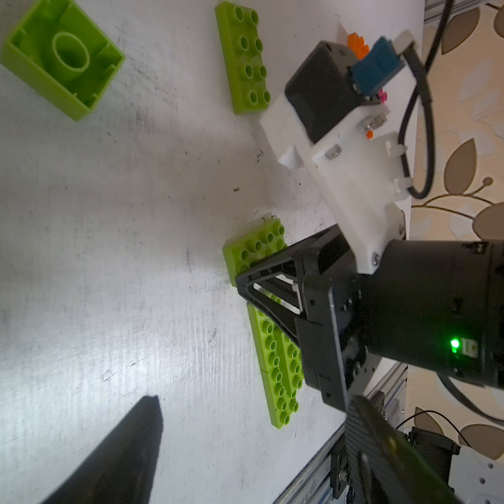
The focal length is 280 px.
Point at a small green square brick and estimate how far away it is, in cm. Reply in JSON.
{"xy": [260, 242], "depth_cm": 22.3}
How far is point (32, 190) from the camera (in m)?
0.123
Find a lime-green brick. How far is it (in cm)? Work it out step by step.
Pixel: (61, 55)
Endpoints: (36, 90), (92, 21)
Size in the image = sqrt((92 - 36)**2 + (90 - 21)**2) = 89 px
Actual size ~ 3.5 cm
Distance from the camera = focal length * actual size / size in the image = 280 * 3.5 / 89 = 11.0 cm
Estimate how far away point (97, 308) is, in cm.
14.7
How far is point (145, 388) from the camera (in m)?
0.170
